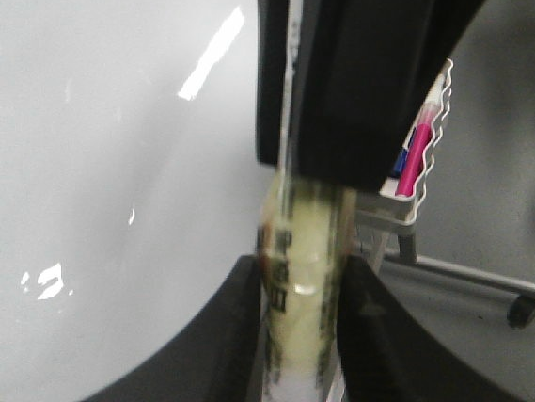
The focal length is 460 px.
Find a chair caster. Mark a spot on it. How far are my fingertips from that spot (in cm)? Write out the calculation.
Where the fingertips would meet: at (299, 289), depth ≈ 11.6 cm
Chair caster: at (523, 312), depth ≈ 101.4 cm
Forward = object depth − fingertip depth = 101.4 − 11.6 = 89.8 cm
Right of the fingertips ≈ 48.1 cm
Down from the fingertips ≈ 30.2 cm
Total distance = √(forward² + right² + down²) = √(89.8² + 48.1² + 30.2²) = 106.3 cm
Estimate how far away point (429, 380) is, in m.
0.067
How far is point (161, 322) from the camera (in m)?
0.216
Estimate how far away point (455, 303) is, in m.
1.054
